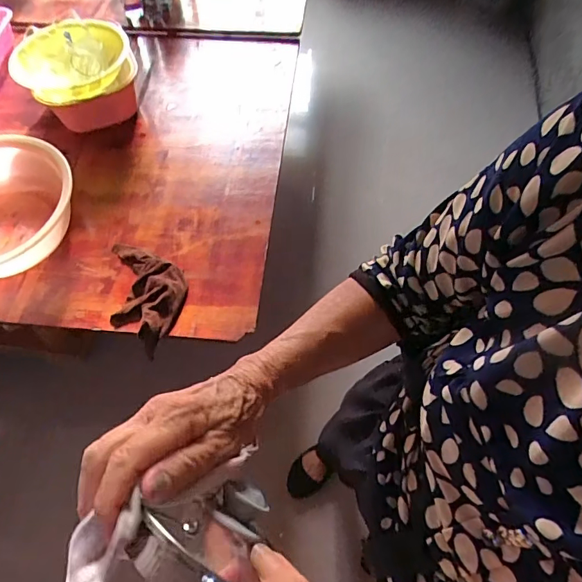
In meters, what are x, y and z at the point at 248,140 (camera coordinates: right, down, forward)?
(-0.100, -0.359, 1.091)

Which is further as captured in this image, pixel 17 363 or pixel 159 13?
pixel 17 363

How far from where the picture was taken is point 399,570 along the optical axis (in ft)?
1.281

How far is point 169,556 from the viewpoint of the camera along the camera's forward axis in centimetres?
23.1

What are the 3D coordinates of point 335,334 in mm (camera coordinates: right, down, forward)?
(34, 34, 359)

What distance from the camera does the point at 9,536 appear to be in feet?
4.606

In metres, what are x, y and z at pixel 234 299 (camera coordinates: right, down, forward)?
(-0.107, 0.015, 0.873)

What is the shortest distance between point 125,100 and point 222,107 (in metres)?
0.253

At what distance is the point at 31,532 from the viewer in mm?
1431

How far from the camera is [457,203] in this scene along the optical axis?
0.326 meters

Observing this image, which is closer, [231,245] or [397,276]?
[397,276]

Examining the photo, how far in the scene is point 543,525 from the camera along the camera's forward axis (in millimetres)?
229

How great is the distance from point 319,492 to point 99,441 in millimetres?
1003

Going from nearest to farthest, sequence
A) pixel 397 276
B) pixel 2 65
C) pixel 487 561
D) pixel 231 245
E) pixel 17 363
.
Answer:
pixel 487 561
pixel 397 276
pixel 231 245
pixel 2 65
pixel 17 363

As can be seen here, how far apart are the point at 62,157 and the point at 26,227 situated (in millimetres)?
162

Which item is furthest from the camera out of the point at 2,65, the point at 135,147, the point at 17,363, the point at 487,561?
the point at 17,363

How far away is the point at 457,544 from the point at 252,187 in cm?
80.8

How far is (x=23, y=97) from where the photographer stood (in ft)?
3.614

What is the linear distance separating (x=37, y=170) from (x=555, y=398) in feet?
3.371

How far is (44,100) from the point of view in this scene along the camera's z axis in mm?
970

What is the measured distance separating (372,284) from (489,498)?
0.179m

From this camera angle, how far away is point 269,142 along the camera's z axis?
42.42 inches

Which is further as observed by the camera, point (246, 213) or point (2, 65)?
point (2, 65)
